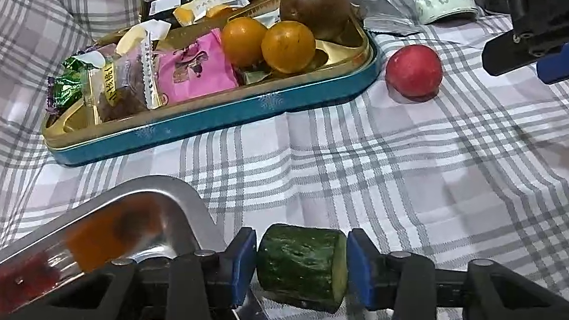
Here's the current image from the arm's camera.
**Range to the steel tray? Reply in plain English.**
The steel tray sits about 7.5 inches away.

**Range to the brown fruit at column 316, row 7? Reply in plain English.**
The brown fruit at column 316, row 7 sits about 11.5 inches away.

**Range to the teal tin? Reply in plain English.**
The teal tin sits about 10.7 inches away.

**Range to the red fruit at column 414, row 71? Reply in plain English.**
The red fruit at column 414, row 71 sits about 10.0 inches away.

